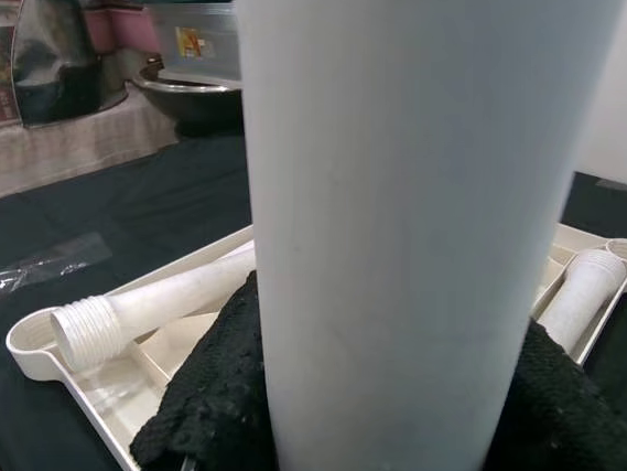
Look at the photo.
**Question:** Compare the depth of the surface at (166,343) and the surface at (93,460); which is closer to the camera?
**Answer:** the surface at (93,460)

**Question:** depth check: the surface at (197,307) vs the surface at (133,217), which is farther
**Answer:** the surface at (133,217)

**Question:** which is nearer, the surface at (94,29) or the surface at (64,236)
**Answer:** the surface at (64,236)

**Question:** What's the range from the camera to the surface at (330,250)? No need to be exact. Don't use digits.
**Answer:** six centimetres

